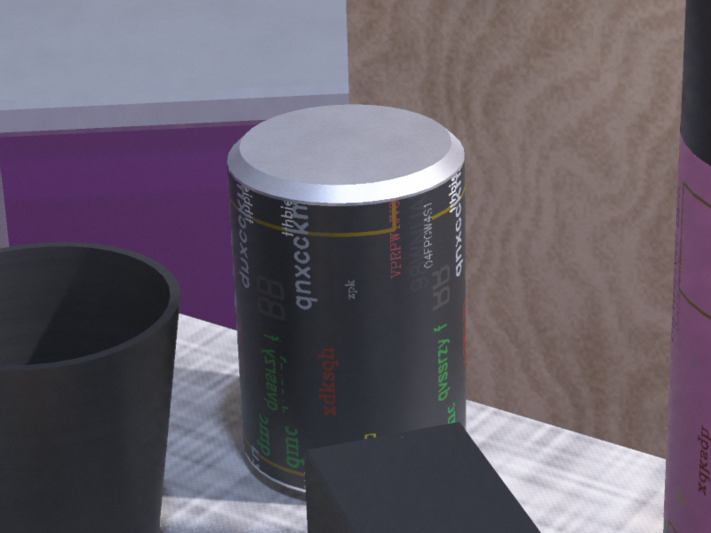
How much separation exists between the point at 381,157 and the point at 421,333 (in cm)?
5.6

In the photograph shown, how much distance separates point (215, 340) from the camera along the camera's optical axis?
771mm

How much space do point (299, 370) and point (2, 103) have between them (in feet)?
3.164

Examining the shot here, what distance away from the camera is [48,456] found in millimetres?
591

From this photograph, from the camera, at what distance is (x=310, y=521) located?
568 mm

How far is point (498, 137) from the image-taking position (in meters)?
0.885

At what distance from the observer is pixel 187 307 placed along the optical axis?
2272 mm

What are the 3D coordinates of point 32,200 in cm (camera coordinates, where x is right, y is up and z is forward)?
(-39.3, 8.1, 254.7)

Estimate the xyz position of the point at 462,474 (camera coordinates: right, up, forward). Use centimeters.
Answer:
(2.8, -5.5, 54.8)

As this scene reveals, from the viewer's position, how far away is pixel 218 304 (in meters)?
2.278

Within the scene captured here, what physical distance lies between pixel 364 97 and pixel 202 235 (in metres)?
1.533

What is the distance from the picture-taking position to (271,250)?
0.635 m

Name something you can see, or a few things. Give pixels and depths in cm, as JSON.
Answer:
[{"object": "can", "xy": [347, 280], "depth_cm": 63.1}]

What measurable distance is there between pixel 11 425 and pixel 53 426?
0.012 meters

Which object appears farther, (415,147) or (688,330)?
(415,147)

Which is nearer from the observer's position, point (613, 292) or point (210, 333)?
point (210, 333)

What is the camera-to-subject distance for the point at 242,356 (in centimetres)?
67.0

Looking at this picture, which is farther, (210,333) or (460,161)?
(210,333)
